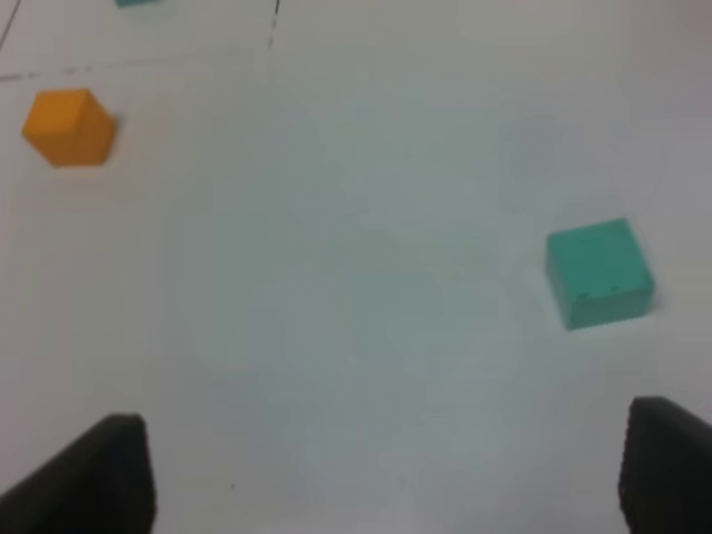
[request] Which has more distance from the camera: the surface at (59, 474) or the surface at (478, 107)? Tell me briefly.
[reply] The surface at (478, 107) is further away.
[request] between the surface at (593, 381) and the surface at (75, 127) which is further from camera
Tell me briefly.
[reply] The surface at (75, 127), by depth.
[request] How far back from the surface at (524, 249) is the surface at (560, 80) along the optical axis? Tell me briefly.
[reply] About 2.4 inches.
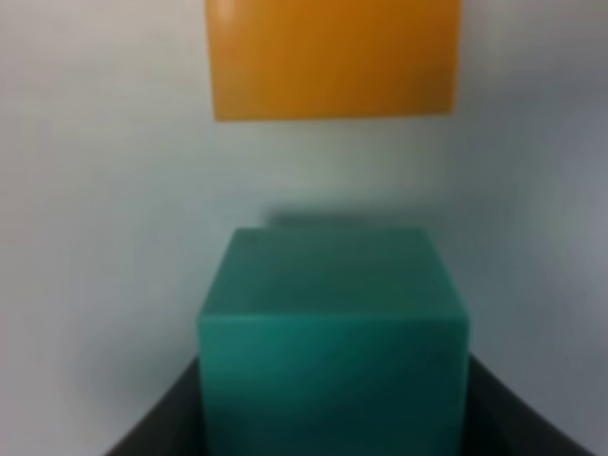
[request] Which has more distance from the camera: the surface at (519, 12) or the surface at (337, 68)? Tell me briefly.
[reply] The surface at (519, 12) is further away.
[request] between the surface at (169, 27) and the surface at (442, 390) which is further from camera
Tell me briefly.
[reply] The surface at (169, 27), by depth.
